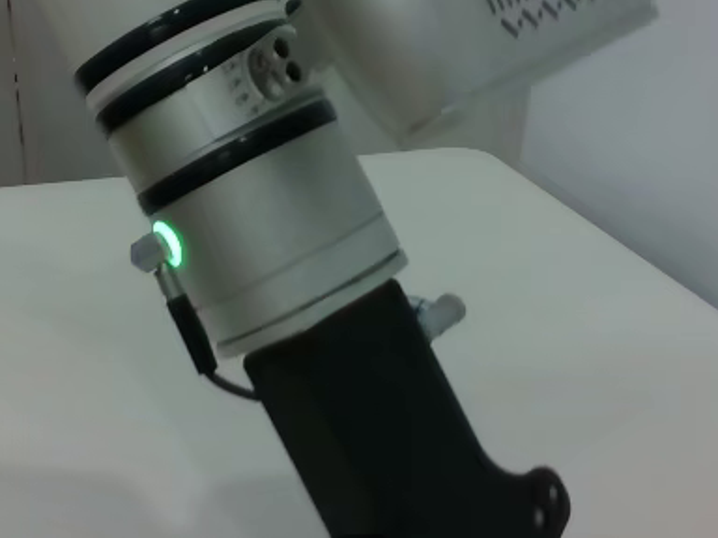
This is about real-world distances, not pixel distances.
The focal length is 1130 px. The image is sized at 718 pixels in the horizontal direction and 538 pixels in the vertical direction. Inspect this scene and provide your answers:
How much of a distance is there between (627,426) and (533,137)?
0.371m

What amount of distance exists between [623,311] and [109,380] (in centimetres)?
28.6

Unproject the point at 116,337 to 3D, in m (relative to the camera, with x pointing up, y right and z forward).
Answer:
(-0.035, -0.124, 0.575)

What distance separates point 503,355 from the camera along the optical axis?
58.6cm

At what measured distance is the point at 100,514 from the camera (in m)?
0.451

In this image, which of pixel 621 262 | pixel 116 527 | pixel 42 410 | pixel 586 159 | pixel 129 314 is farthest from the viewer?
pixel 586 159

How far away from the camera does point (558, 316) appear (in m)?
0.628

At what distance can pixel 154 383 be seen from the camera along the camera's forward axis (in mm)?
539

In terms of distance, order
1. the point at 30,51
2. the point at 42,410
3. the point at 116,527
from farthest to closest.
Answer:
the point at 30,51, the point at 42,410, the point at 116,527

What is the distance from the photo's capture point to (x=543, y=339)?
605mm

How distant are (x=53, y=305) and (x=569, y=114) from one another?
405mm

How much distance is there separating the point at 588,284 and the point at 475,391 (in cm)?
14.4

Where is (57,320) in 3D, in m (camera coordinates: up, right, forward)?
(-0.027, -0.158, 0.585)

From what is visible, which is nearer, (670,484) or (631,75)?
(670,484)

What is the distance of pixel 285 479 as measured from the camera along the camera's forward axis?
0.481 meters

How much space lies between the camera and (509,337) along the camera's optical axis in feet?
1.984

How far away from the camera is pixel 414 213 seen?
0.738 m

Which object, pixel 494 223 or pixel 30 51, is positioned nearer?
pixel 494 223

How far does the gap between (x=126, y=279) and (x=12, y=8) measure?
82.6cm

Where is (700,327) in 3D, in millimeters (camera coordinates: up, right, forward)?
(-32, 185, 628)

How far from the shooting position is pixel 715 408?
1.831 ft

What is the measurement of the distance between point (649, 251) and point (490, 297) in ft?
0.525

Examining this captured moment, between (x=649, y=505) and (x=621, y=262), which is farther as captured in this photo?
(x=621, y=262)
